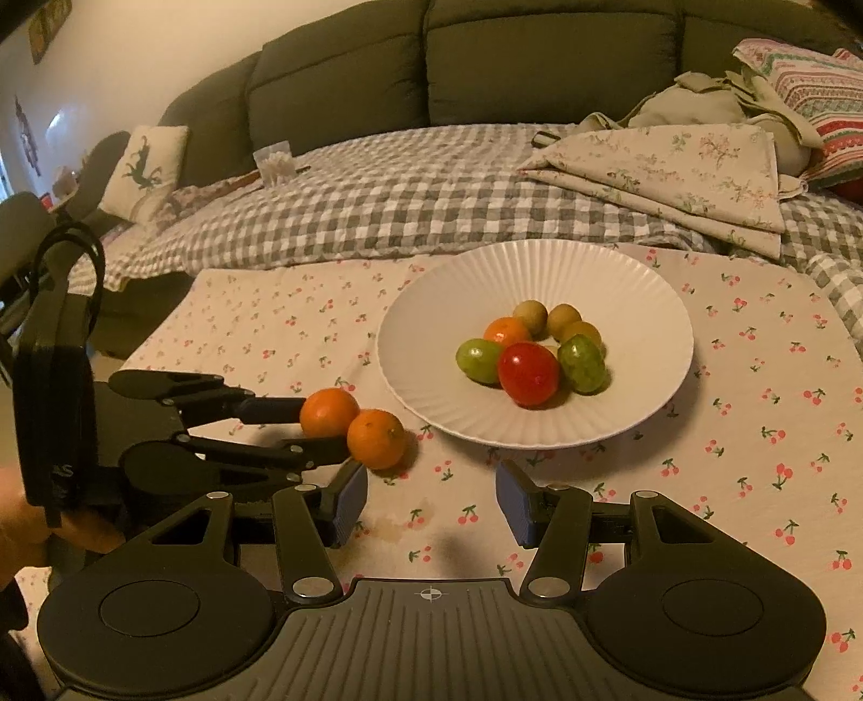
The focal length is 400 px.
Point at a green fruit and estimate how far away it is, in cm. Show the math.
Position in the image: (478, 356)
Edges: (475, 381), (481, 339)
Apparent size = √((481 − 475)² + (381 − 339)²) = 42 px
Actual size ≈ 2.7 cm
Distance = focal length × actual size / apparent size = 400 × 2.7 / 42 = 25.7 cm
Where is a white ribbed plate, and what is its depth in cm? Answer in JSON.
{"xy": [447, 308], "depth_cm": 31.2}
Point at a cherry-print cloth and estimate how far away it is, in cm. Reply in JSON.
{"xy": [756, 444], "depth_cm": 18.3}
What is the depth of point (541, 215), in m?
0.378
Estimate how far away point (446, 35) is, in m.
0.698
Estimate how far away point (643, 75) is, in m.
0.553
